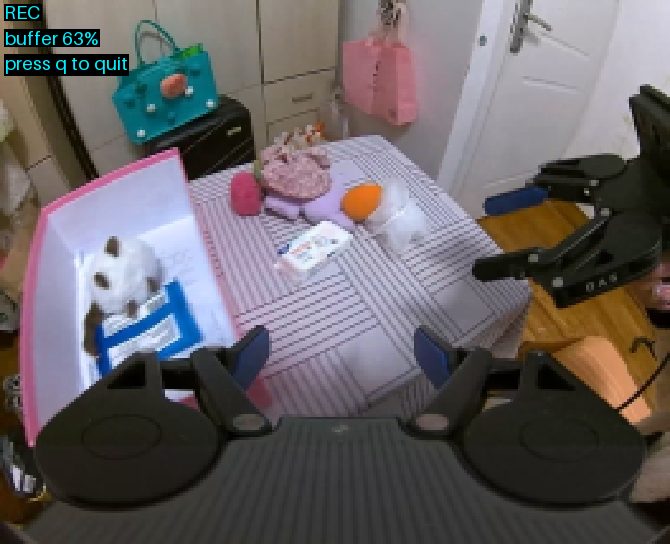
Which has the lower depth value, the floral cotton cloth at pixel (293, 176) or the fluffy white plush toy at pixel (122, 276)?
The fluffy white plush toy.

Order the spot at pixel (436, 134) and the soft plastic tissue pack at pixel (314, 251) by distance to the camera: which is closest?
The soft plastic tissue pack at pixel (314, 251).

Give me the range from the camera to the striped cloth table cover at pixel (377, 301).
Around 33.5 cm.

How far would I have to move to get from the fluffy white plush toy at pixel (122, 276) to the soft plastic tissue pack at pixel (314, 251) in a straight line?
Around 20.9 cm.

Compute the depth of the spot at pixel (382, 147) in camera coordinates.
Around 53.1 cm.

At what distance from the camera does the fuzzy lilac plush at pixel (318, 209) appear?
Around 38.2 cm.

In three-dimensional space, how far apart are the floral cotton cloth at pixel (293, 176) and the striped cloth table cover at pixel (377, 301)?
Around 17.4 cm.

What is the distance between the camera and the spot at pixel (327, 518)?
Around 3.4 cm.

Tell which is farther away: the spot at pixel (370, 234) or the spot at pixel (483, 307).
The spot at pixel (370, 234).

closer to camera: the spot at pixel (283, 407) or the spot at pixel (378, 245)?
The spot at pixel (283, 407).

